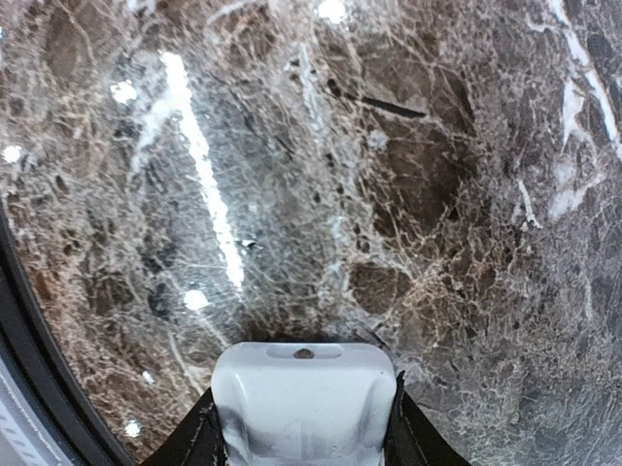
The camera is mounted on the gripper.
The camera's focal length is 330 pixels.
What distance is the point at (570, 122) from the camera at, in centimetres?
7.4cm or so.
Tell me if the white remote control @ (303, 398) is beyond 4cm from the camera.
Yes.
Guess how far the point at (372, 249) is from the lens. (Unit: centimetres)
That's 8.8cm.
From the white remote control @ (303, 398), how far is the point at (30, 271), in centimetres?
Estimated: 11.4cm.
